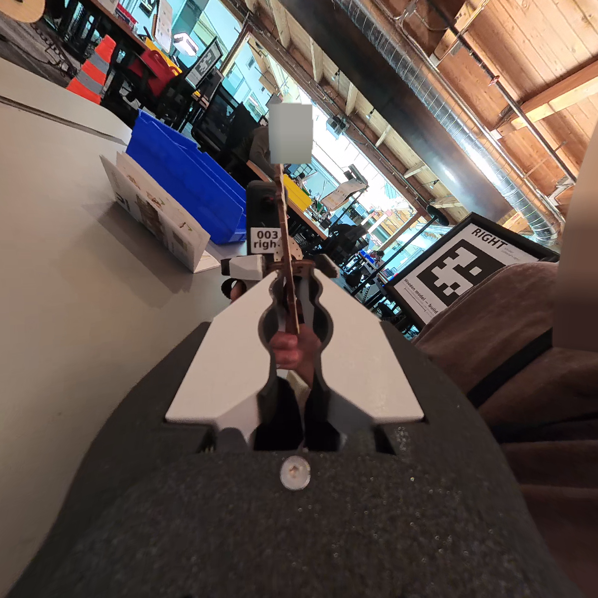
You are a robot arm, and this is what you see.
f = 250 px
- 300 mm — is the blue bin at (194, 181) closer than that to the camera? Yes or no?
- No.
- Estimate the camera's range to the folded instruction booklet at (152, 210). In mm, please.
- 335 mm.
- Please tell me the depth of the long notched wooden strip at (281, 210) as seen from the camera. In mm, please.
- 150 mm.
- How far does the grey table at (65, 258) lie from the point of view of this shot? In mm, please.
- 255 mm.
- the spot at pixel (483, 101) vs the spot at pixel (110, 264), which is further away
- The spot at pixel (483, 101).
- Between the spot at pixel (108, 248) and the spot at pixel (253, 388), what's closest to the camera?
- The spot at pixel (253, 388).
